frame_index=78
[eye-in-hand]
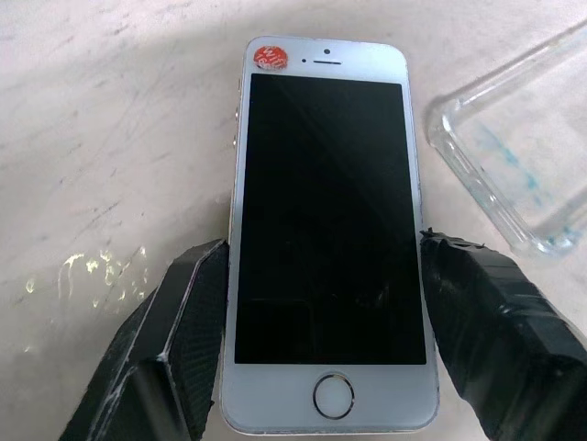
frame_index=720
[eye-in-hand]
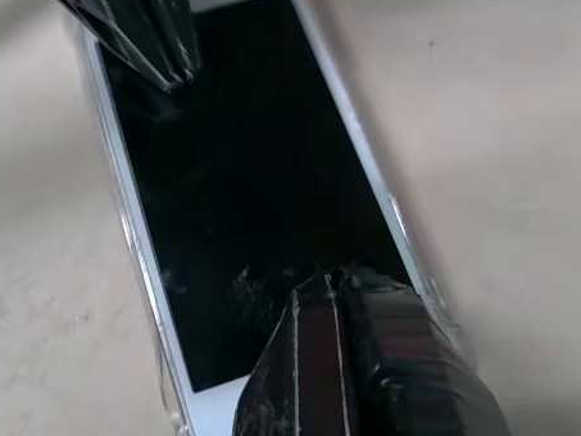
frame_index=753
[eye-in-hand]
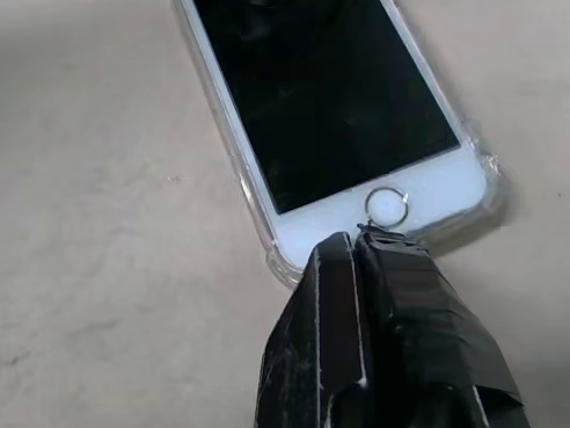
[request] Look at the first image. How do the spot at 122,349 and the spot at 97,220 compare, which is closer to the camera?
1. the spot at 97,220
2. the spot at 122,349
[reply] 2
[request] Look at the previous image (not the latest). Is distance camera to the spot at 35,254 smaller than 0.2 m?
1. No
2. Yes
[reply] 2
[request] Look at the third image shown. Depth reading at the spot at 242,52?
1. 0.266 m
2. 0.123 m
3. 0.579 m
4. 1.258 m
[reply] 2
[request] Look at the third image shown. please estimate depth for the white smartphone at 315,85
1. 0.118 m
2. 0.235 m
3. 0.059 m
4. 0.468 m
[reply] 1
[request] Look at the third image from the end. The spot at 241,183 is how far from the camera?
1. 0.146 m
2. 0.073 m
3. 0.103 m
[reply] 3
